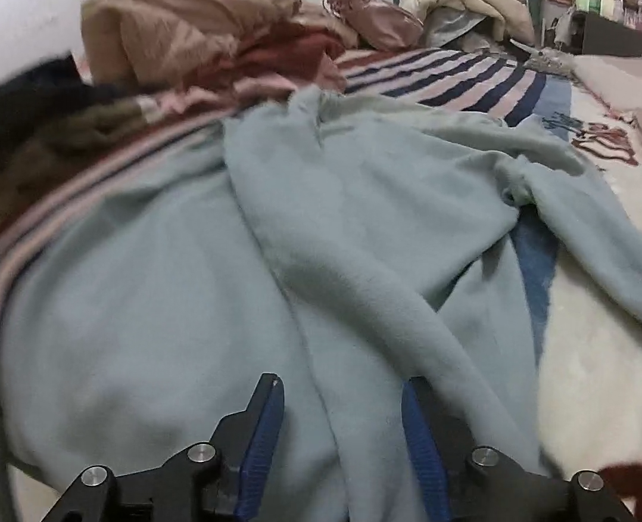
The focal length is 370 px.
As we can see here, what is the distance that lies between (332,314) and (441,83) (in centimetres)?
65.9

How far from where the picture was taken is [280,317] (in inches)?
6.31

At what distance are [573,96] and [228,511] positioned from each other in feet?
3.062

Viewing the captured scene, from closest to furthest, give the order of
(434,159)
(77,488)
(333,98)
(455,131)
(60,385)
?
(77,488)
(60,385)
(434,159)
(455,131)
(333,98)

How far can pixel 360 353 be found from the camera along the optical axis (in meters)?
0.134

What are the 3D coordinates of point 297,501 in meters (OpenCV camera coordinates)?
(-0.009, 0.078, 0.101)

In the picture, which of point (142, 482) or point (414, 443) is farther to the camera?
point (414, 443)

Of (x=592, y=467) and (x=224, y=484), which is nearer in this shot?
(x=224, y=484)

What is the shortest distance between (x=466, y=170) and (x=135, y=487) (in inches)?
10.15

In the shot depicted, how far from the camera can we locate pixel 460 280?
16.7 centimetres

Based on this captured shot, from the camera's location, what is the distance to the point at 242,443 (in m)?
0.079

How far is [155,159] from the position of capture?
1.224 ft

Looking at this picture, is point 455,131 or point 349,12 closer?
point 455,131

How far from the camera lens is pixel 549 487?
59 millimetres

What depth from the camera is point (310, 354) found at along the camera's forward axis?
13.8 centimetres

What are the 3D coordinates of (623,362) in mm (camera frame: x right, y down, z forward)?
(154, 48, 134)

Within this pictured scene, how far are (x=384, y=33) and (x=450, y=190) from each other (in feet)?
3.087

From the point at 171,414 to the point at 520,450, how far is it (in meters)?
0.131

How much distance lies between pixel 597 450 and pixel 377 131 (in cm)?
30.8

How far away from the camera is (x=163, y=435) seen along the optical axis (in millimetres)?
124

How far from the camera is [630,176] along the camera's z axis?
11.96 inches

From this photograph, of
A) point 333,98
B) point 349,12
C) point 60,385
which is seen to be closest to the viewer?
point 60,385

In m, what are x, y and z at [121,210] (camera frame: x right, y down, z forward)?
(-0.154, -0.042, 0.253)
